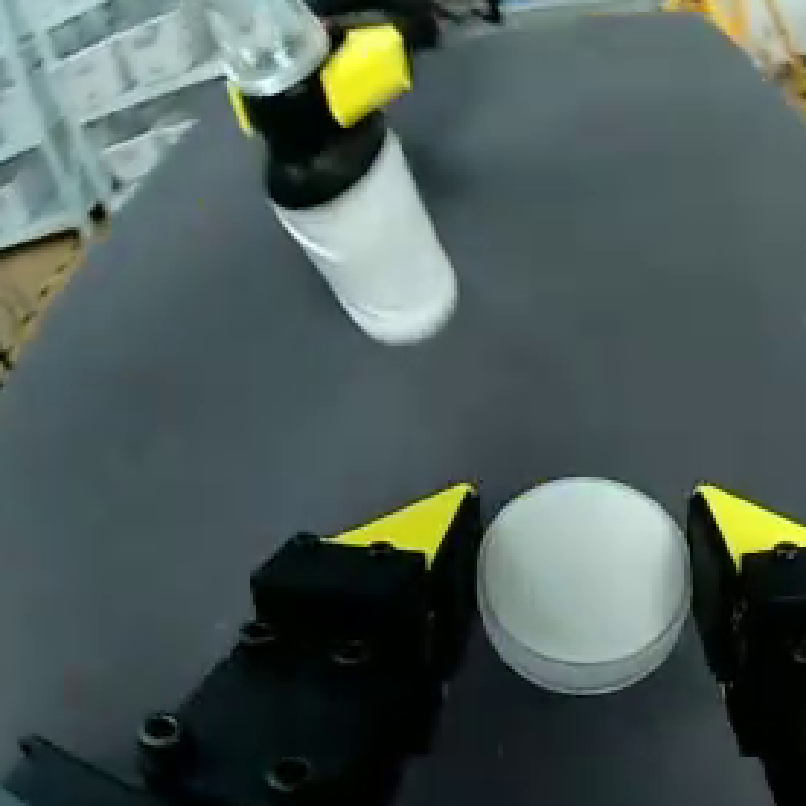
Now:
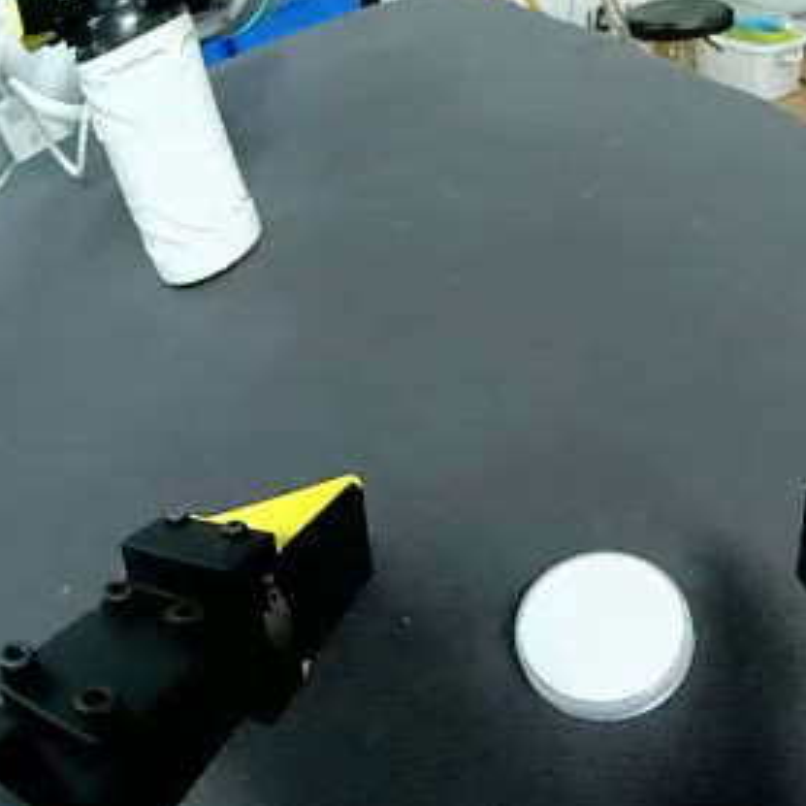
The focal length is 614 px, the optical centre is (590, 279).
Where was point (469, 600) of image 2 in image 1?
[553, 736]
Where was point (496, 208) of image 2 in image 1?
[678, 365]
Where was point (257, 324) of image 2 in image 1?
[439, 420]
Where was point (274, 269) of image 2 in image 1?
[464, 359]
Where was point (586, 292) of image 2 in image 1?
hidden
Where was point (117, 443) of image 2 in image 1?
[294, 492]
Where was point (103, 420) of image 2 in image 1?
[283, 461]
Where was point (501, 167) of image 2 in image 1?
[695, 311]
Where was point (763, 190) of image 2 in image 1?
out of view
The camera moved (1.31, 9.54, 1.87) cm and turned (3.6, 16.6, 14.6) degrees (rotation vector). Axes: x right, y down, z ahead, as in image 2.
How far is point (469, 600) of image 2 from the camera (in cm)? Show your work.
Same point in image 1: (553, 736)
Lens distortion: too large to triangulate
Depth by eye ~ 14.0 cm
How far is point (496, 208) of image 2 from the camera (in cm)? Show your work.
Same point in image 1: (678, 365)
Lens distortion: small
Corrected for the turn = (678, 365) rotated by (-3.6, -16.6, -14.6) degrees = (525, 402)
Disparity in y = 402 - 208 = 194 px
Pixels from centre = 402 - 279 = 123 px
Depth = (focal length * move down - pixels from centre * move ahead) / disparity = (614 * 9.54 - 123 * 1.87) / 194 = (5857.56 - 230.01) / 194 = 5627.55 / 194 = 29.0 cm
